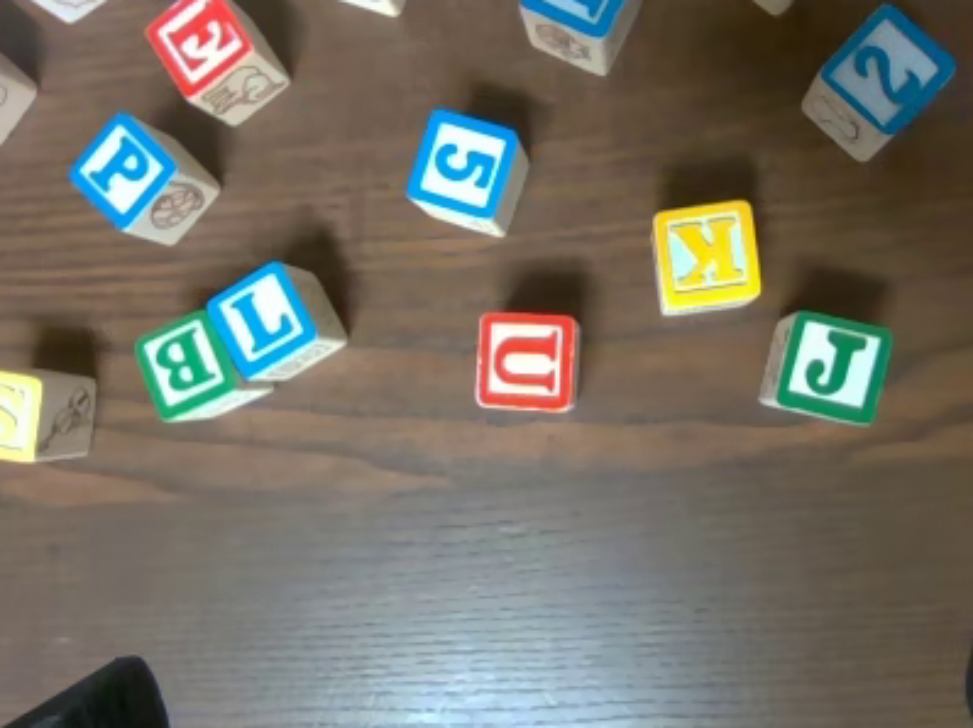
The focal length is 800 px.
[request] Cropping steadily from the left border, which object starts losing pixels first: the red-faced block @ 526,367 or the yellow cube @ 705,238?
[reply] The red-faced block.
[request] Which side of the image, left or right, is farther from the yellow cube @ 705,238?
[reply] Left.
